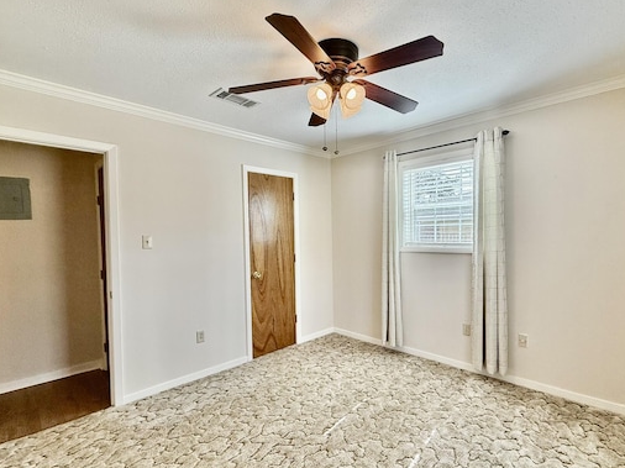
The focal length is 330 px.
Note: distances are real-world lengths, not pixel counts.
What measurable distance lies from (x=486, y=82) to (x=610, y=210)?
4.51 feet

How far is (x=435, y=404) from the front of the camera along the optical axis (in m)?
2.59

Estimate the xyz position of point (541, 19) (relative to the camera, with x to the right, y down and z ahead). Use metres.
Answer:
(1.24, -1.15, 1.68)

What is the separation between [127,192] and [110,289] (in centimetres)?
84

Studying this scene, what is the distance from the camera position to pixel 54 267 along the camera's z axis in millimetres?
3664

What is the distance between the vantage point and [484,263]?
2931 millimetres

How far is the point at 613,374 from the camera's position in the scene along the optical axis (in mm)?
2317

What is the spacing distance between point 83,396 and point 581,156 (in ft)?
15.6

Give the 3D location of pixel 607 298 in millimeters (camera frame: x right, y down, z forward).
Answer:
(2306, 502, 2352)

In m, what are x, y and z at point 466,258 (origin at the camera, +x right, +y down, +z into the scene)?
(1.57, 0.25, 3.20)

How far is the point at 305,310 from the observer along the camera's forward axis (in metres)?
4.33

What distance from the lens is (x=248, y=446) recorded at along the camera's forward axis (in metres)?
2.23

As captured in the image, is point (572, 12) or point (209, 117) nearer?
point (572, 12)

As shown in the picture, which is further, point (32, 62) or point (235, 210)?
point (235, 210)

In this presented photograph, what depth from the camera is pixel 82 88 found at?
272 cm

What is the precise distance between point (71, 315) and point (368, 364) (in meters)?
3.23

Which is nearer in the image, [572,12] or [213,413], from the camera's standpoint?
[572,12]

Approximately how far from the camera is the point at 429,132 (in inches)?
138

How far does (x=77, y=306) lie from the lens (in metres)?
3.80

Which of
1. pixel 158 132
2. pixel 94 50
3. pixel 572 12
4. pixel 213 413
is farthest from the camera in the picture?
pixel 158 132

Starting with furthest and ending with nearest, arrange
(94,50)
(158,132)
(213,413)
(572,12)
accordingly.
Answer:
(158,132) → (213,413) → (94,50) → (572,12)

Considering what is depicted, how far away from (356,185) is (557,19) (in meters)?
2.76

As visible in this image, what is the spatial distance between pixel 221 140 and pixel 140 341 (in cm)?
210
